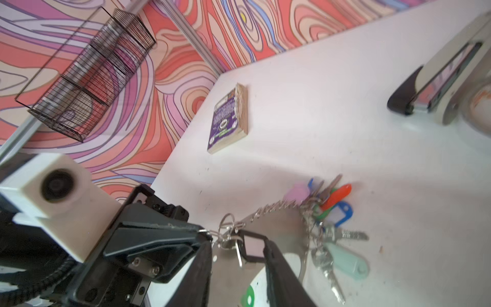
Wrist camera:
How far ahead along the tool axis is the key at <323, 259> from the TCP?
[A] 7 cm
[B] 14 cm
A

Along the tool's pointing axis, how far past the tip is the stapler at <437, 86>?
[A] 15 cm
[B] 4 cm
[C] 2 cm
[D] 8 cm
A

I need to point straight at the stapler at <437, 86>. How much left/right, how much up/down?
[A] left by 25 cm, then down by 6 cm
[B] right by 25 cm, then up by 6 cm
[C] left by 25 cm, then up by 6 cm
[D] right by 25 cm, then down by 6 cm
B

distance left right from fingers to the key at <323, 259>?
[A] right by 11 cm
[B] left by 11 cm
A

How far do you have to raise or lower the gripper, in its own frame, to point straight at the key at <323, 259>?
[A] up by 12 cm
[B] down by 12 cm
B

